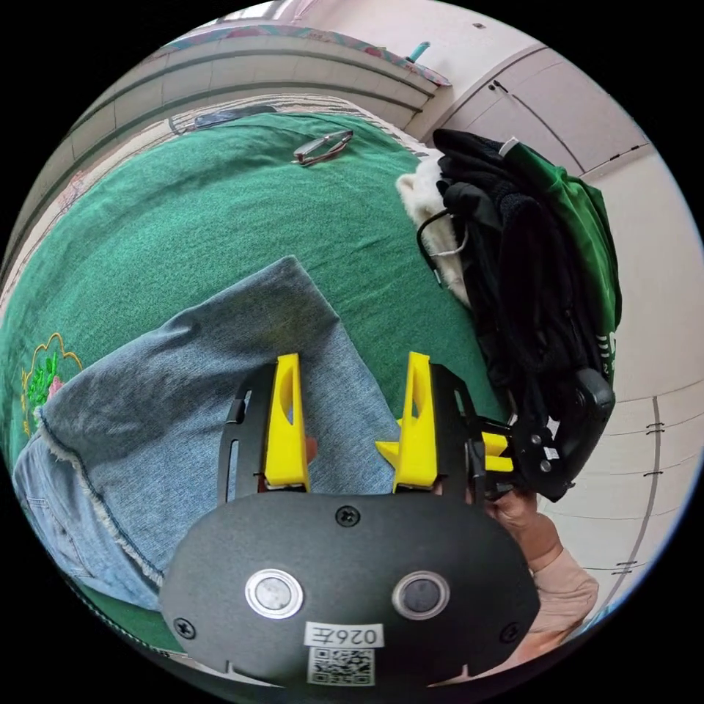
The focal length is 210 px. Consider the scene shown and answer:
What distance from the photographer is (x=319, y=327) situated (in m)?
0.139

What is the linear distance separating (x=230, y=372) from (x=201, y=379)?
18mm

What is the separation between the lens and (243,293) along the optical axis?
115 mm

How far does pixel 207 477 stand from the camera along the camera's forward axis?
91 millimetres

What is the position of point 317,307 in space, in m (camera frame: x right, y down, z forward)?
(-0.025, -0.035, 0.137)

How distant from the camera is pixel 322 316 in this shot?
13.9cm

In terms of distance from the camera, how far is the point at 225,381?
0.107 m

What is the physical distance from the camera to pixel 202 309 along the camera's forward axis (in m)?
0.103

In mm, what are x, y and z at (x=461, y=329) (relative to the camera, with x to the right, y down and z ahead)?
(127, -34, 223)

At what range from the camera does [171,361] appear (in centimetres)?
9.3

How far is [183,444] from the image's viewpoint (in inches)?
3.51

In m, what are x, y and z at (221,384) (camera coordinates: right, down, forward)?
(-0.077, 0.015, 0.106)

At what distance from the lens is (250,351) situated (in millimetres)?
116
